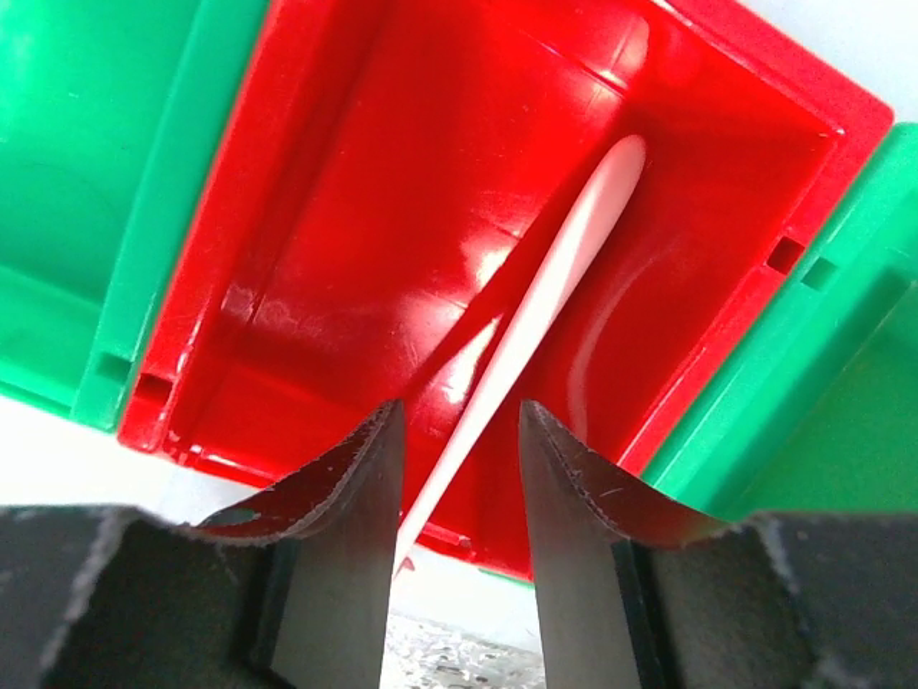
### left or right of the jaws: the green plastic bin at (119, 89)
left

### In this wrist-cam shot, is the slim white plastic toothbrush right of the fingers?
Yes

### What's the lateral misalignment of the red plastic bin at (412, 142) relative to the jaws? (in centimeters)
1.7 left

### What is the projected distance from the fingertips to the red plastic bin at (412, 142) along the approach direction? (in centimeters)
9.0

